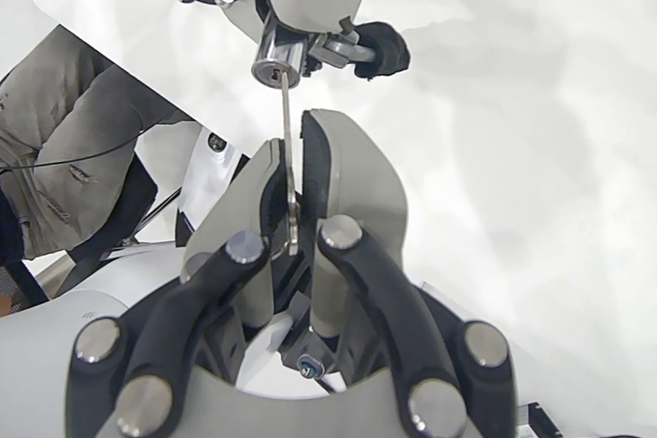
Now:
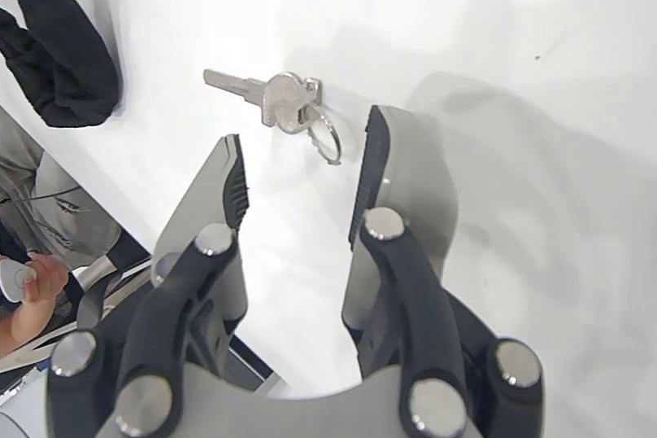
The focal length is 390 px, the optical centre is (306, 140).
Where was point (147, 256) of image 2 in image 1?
[126, 246]
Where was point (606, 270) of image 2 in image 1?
[536, 46]
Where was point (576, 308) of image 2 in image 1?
[527, 68]
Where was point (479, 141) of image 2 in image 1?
[492, 3]
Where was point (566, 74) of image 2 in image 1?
out of view
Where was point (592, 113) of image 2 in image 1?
out of view
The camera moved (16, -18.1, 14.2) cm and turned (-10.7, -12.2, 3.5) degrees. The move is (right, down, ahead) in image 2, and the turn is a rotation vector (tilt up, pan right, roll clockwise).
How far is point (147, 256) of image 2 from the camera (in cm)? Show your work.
Same point in image 1: (126, 246)
Lens distortion: small
Without the rotation = (126, 246) rotated by (10.7, 12.2, -3.5) degrees = (227, 173)
Disparity in y = 173 − 256 = -83 px
Pixels from centre = 173 − 140 = 33 px
Depth = (focal length × move down − pixels from centre × move ahead) / disparity = (390 × (-18.1) − 33 × 14.2) / (-83) = (-7059 − 468.6) / (-83) = -7527.6 / (-83) = 90.7 cm
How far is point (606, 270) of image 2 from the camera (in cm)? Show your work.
Same point in image 1: (536, 46)
Lens distortion: too large to triangulate
Estimated depth ≈ 10.4 cm
